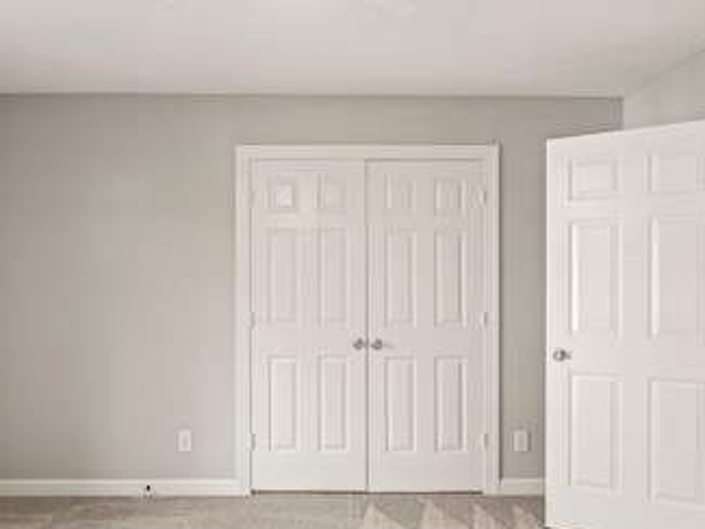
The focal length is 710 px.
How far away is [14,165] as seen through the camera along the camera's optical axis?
419 cm

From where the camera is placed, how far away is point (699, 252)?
3.46 metres

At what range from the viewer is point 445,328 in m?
4.37

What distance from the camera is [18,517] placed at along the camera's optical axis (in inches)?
147

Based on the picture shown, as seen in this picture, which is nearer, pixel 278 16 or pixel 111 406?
pixel 278 16

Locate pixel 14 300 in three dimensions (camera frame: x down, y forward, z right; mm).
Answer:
(217, 4168, -2052)

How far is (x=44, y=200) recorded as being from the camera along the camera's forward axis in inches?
165

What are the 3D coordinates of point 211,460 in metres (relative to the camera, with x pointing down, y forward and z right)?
(1.19, 4.23, -0.86)

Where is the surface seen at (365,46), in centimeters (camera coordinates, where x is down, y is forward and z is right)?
(-105, 351, 5)

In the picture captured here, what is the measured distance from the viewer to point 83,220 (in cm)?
422

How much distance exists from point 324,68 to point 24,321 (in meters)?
2.32

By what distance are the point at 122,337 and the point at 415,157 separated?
2076mm

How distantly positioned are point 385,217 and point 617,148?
4.36 feet

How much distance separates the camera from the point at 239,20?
10.3 ft

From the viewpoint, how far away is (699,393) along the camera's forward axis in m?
3.44

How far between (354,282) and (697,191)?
1.85 meters

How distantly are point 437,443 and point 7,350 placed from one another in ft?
8.72

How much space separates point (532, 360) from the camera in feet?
14.5

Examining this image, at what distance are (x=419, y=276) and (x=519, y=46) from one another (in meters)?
1.43

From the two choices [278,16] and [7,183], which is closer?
[278,16]
